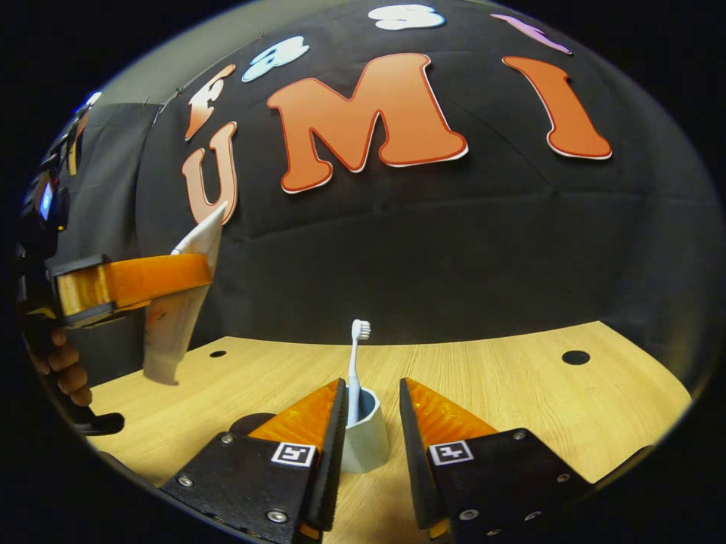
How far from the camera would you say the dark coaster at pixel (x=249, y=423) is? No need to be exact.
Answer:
Close to 10 inches.
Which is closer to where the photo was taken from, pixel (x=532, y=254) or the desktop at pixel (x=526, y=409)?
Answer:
It looks like the desktop at pixel (x=526, y=409) is nearer.
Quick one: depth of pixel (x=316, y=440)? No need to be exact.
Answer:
Close to 3 inches.
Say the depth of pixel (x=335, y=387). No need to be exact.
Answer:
About 5 inches from the camera.
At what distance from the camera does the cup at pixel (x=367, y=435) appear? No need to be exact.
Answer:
Maybe 6 inches.
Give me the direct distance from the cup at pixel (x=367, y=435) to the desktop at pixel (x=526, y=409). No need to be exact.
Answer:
Roughly 8 inches.
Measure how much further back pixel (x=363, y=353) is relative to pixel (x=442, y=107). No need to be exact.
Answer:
My estimate is 8 inches.
